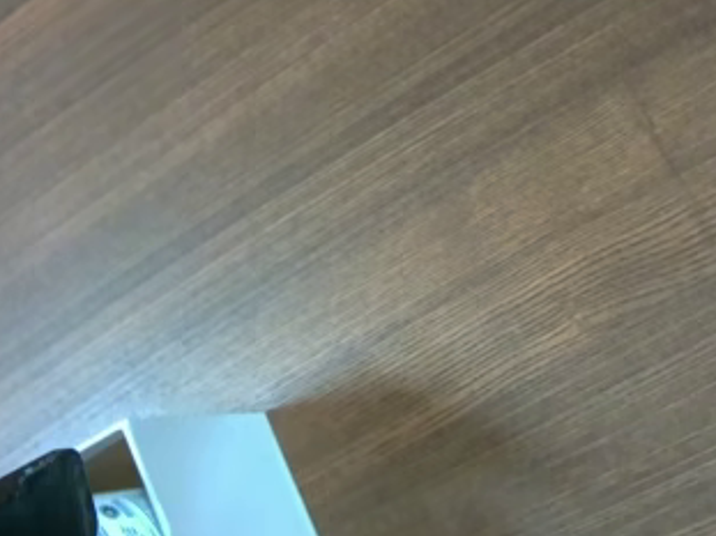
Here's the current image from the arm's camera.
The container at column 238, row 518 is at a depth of 33.5 centimetres.
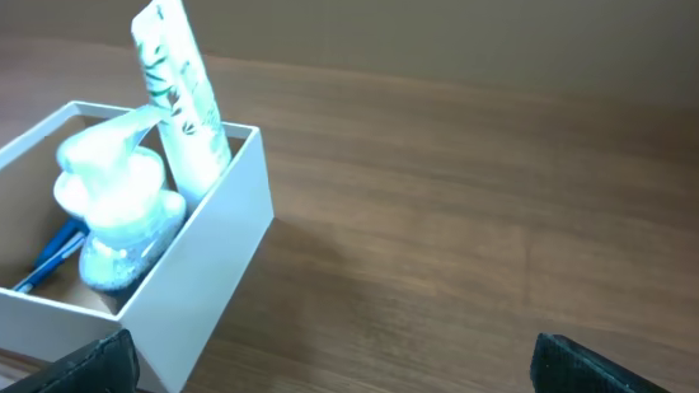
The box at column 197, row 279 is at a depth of 27.6 centimetres.
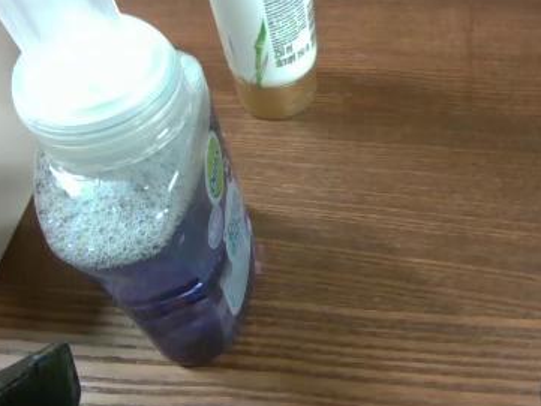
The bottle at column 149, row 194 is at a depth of 13.3 centimetres.
